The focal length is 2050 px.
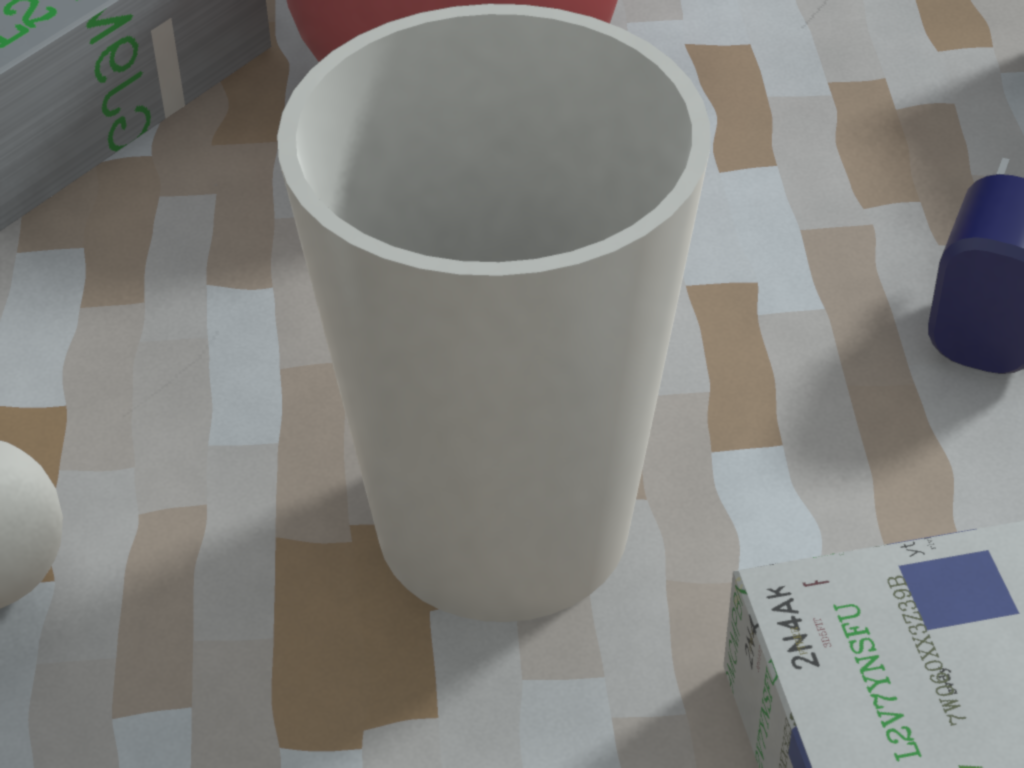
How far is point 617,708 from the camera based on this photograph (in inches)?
14.75

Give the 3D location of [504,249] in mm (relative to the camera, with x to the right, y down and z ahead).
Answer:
(-1, -26, 391)

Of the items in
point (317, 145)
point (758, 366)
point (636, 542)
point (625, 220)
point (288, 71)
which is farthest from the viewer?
point (288, 71)

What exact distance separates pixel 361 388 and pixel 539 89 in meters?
0.064

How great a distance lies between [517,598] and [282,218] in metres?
0.130

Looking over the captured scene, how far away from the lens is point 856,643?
348mm

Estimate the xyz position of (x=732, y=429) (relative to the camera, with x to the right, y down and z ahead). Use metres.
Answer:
(0.045, 0.009, 0.423)

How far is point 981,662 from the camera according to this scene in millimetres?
345

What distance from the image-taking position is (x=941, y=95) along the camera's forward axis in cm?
50.1

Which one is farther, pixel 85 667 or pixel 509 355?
pixel 85 667

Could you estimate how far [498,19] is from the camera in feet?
1.180

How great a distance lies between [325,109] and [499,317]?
0.056m

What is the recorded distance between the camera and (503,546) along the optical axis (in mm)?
369

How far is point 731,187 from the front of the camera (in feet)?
1.567

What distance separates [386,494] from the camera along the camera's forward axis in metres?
0.372

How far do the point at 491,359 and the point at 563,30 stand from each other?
6.7 centimetres

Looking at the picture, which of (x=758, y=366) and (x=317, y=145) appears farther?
(x=758, y=366)
